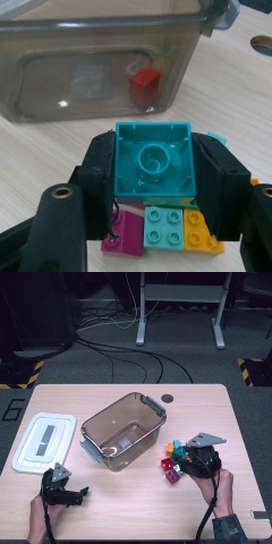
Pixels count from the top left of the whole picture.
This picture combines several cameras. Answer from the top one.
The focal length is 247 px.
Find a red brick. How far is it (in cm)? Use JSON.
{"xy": [145, 85], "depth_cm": 23.6}
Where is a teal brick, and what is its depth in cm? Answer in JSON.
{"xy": [153, 159], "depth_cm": 9.4}
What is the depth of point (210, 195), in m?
0.078
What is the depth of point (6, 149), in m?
0.256
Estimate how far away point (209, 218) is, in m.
0.079
